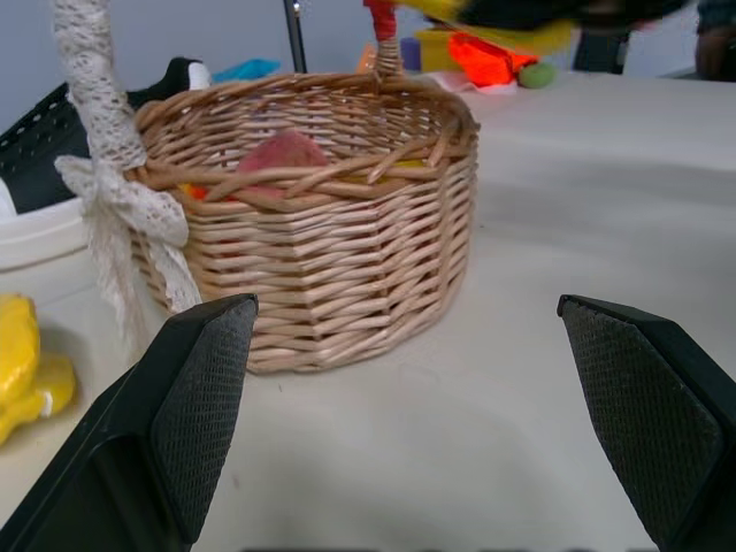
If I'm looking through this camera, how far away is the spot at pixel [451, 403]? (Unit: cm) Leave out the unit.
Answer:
19.5
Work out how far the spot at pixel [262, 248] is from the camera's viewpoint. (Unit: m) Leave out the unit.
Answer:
0.179
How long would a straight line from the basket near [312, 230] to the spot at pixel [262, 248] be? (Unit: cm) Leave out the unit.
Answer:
2.1
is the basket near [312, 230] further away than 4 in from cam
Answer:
yes
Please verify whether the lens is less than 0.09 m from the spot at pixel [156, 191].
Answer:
no
